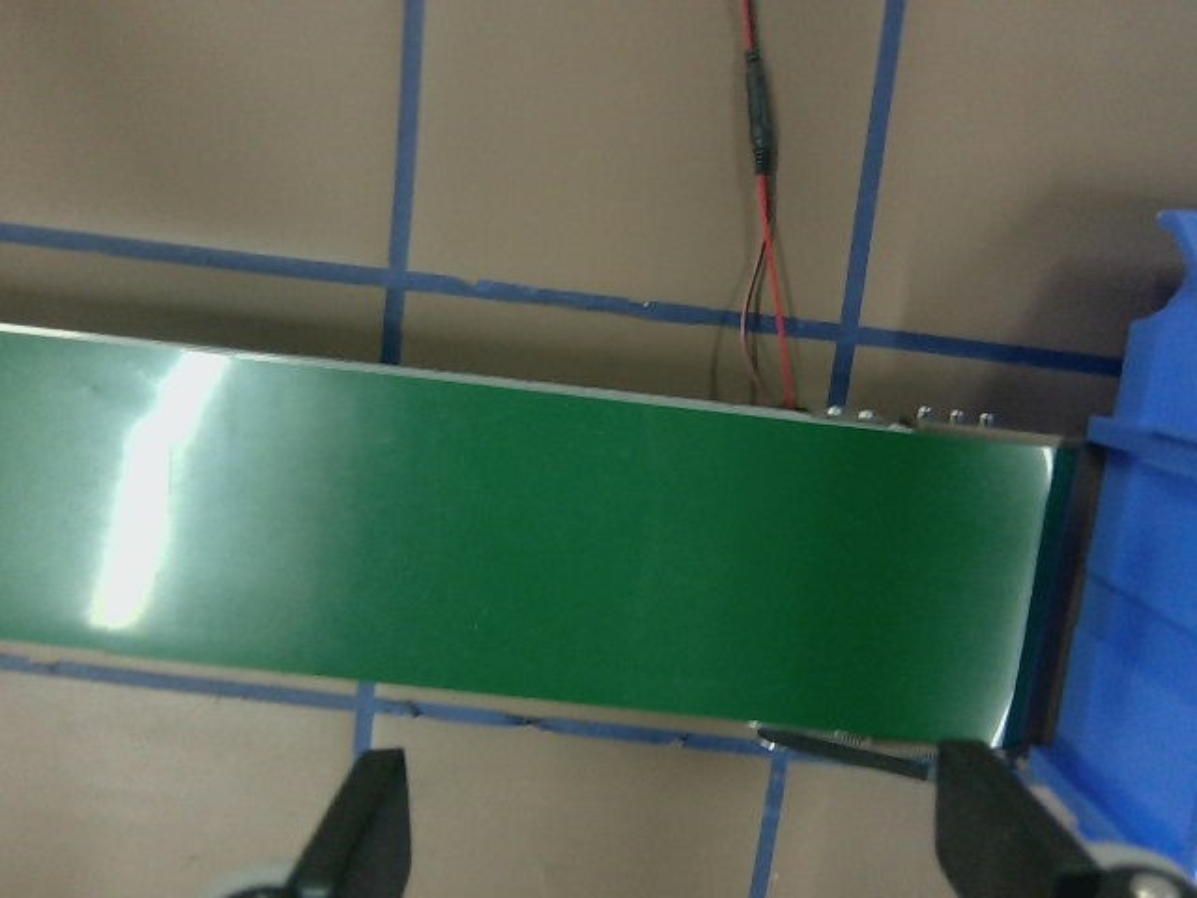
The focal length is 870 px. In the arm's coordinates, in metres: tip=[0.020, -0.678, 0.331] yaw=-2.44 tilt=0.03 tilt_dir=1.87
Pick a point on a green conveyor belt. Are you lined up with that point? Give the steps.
Green conveyor belt: at (526, 543)
Spot straight below the gripper: (635, 495)
Gap right in the picture ≈ -0.053 m
Gap up in the picture ≈ -0.024 m
Picture right, in the arm's axes = (cos(yaw), sin(yaw)) = (cos(-2.44), sin(-2.44)) = (-0.764, -0.645)
Picture up, in the arm's axes = (-sin(yaw), cos(yaw)) = (0.645, -0.764)
Move = gap right · picture right + gap up · picture up = -0.053 · (-0.764, -0.645) + (-0.024) · (0.645, -0.764) = (0.025, 0.053) m
Target = tip + move = (0.020, -0.678) + (0.025, 0.053) = (0.045, -0.625) m
Distance to move = √(0.025² + 0.053²) = 0.059 m
Lined up (within 0.02 m)? 0.059 ≥ 0.02, so no
